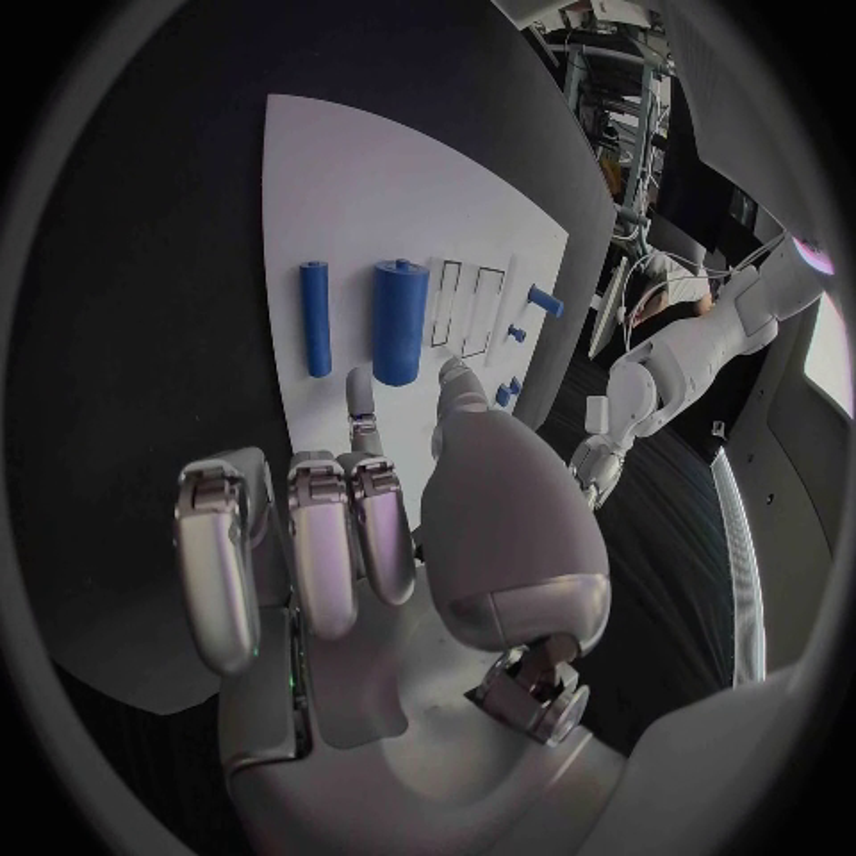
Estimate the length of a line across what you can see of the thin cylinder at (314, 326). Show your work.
True size: about 5.2 cm
Edge pixels: (312, 262), (317, 376)
Size in pixels = sqrt((317 - 312)^2 + (376 - 262)^2) = 114 px
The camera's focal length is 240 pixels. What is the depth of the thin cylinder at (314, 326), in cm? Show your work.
Depth = focal length * true size / size in pixels = 240 * 5.2 / 114 = 10.9 cm
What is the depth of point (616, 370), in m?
0.314
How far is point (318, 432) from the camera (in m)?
0.166
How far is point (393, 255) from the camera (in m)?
0.139
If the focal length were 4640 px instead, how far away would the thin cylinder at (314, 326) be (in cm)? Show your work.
Depth = focal length * true size / size in pixels = 4640 * 5.2 / 114 = 211.6 cm
